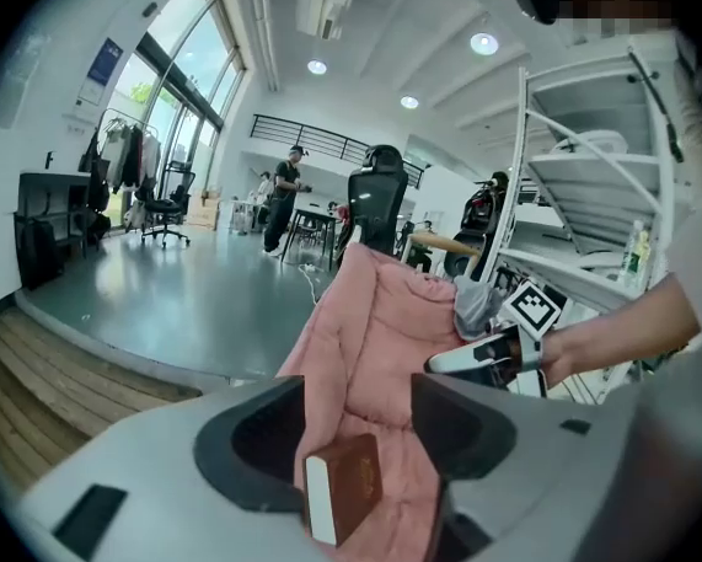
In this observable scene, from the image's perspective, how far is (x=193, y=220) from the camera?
3138mm

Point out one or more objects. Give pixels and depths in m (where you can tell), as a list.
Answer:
- pink padded seat (373, 335): 0.555 m
- book (344, 498)
- office chair (376, 201): 1.119 m
- white shelf (599, 175)

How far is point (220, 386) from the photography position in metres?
0.518

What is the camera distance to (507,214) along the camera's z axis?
610 mm

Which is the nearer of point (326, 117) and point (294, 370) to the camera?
point (294, 370)

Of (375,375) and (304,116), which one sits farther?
(304,116)

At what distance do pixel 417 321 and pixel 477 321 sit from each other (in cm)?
18.7

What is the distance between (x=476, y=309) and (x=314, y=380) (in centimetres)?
49.5

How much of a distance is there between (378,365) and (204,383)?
1.967 feet

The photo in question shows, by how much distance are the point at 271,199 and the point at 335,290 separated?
2508 mm

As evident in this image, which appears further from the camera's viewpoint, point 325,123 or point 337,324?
point 325,123

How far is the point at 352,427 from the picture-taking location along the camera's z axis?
42.8cm

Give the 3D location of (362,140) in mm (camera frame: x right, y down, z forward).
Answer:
(303, -4170, 4740)

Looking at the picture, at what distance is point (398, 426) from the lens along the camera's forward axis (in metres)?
0.464

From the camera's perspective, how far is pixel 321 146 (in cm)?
473.2

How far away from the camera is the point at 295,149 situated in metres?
2.294

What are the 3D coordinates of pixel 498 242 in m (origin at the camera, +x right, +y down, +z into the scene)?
(0.605, -0.158, 0.633)

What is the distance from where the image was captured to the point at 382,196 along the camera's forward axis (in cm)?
108.7
